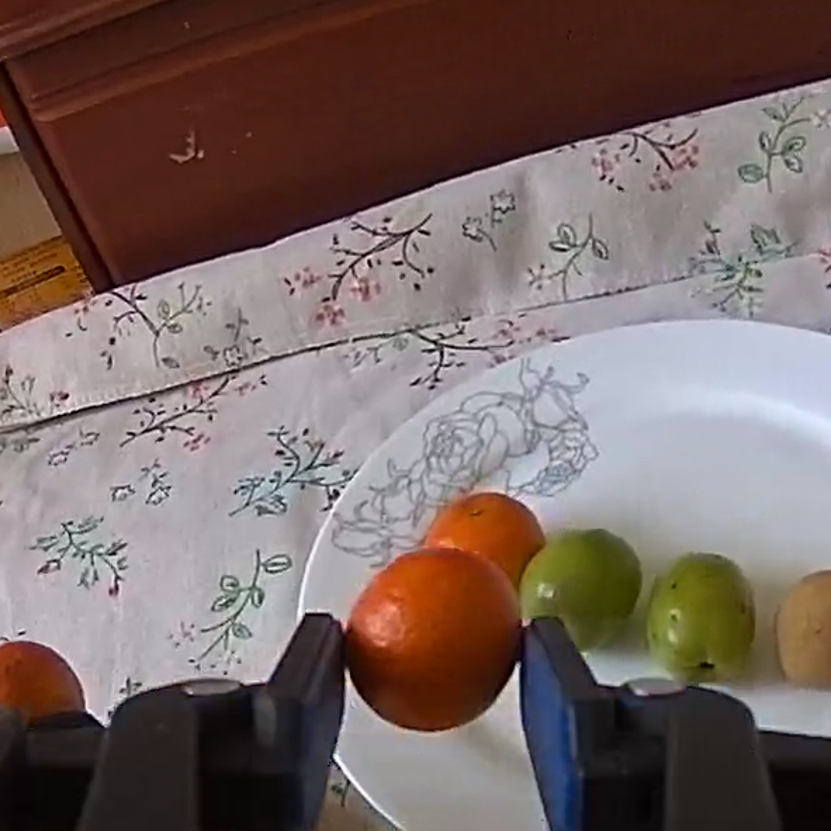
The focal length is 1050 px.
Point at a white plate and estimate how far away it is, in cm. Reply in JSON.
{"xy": [779, 447], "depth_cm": 30.6}
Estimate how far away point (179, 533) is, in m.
0.353
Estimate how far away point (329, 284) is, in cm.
40.9
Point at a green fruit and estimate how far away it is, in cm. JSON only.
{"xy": [702, 601], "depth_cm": 24.2}
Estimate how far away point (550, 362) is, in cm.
35.2
